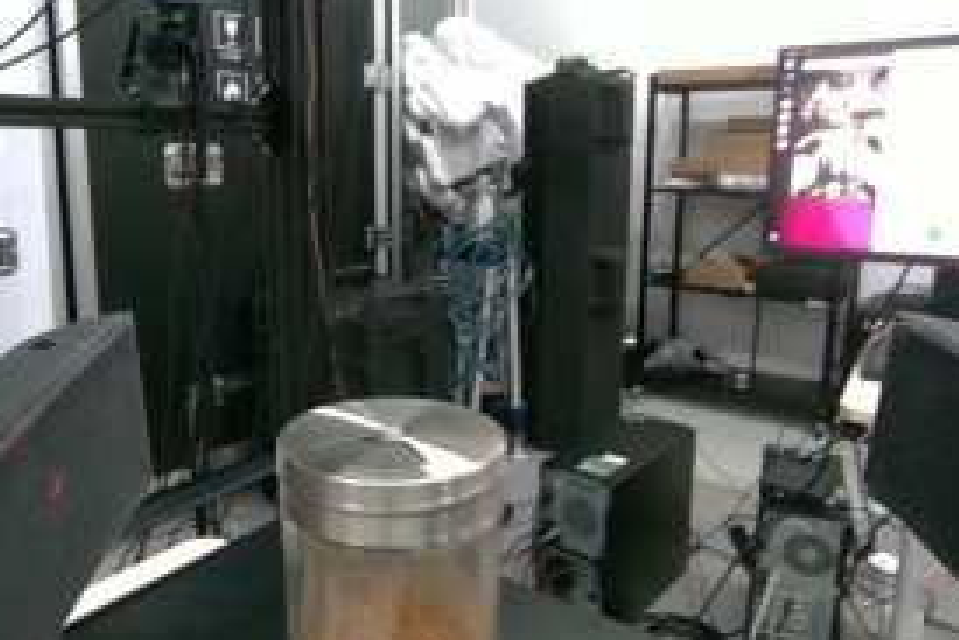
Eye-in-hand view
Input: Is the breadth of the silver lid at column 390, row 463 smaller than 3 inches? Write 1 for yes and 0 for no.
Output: 1
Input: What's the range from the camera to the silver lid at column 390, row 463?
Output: It's roughly 6.0 inches from the lens.
